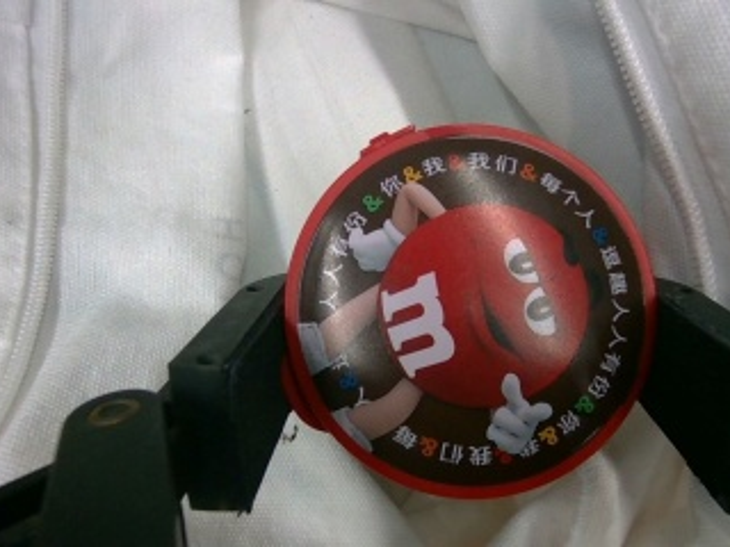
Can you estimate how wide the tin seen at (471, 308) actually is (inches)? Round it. 2 inches
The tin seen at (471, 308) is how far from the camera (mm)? 73 millimetres
